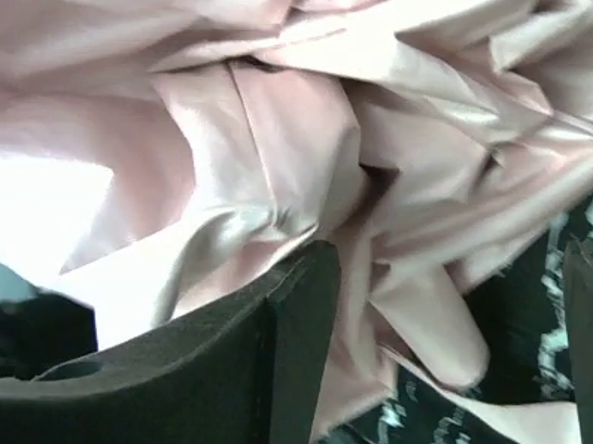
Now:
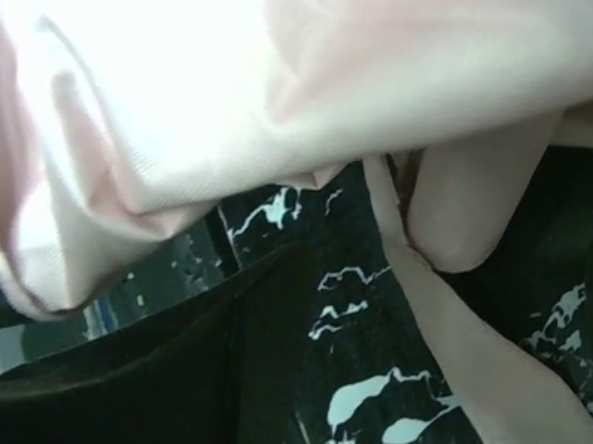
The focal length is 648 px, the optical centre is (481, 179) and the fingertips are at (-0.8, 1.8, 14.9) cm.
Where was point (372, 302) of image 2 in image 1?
[468, 433]
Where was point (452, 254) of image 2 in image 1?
[457, 372]
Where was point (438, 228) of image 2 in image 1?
[441, 365]
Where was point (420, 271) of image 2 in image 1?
[470, 398]
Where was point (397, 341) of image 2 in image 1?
out of view
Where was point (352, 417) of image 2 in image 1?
out of view
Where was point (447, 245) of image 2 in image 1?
[451, 370]
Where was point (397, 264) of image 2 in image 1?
[458, 400]
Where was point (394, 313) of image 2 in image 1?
[480, 431]
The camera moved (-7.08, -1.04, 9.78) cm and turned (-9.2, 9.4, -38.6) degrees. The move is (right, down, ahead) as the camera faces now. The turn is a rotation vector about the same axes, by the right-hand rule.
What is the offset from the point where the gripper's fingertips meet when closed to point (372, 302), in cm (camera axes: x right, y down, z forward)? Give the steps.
Match in image 1: (468, 433)
Lens distortion: small
Corrected for the turn = (468, 433) rotated by (9.2, -9.4, 38.6) degrees = (249, 236)
Disparity in x = 249 - 372 = -123 px
Pixels from centre = 249 - 481 = -232 px
Depth = (focal length * move right - pixels from centre * move ahead) / disparity = (648 * (-7.08) - (-232) * 9.78) / (-123) = (-4587.84 - (-2268.96)) / (-123) = -2318.88 / (-123) = 18.9 cm
Right of the camera = (x - centre x) * depth / focal length = (372 - 481) * 18.9 / 648 = -3.2 cm
Down from the camera = (y - centre y) * depth / focal length = (302 - 179) * 18.9 / 648 = 3.6 cm
Offset = (right, down, depth) - fingertips = (-3.2, 3.6, 18.9) - (-0.8, 1.8, 14.9) = (-2.4, 1.8, 4.0) cm
Between the fingers? no
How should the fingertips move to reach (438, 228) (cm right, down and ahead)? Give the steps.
Match in image 1: (441, 365)
Lens distortion: small
Corrected for the turn = (441, 365) rotated by (9.2, -9.4, 38.6) degrees = (267, 168)
Disparity in x = 267 - 438 = -171 px
Pixels from centre = 267 - 481 = -214 px
Depth = (focal length * move right - pixels from centre * move ahead) / disparity = (648 * (-7.08) - (-214) * 9.78) / (-171) = (-4587.84 - (-2092.92)) / (-171) = -2494.92 / (-171) = 14.6 cm
Right of the camera = (x - centre x) * depth / focal length = (438 - 481) * 14.6 / 648 = -1.0 cm
Down from the camera = (y - centre y) * depth / focal length = (228 - 179) * 14.6 / 648 = 1.1 cm
Offset = (right, down, depth) - fingertips = (-1.0, 1.1, 14.6) - (-0.8, 1.8, 14.9) = (-0.2, -0.7, -0.3) cm
Between the fingers? yes
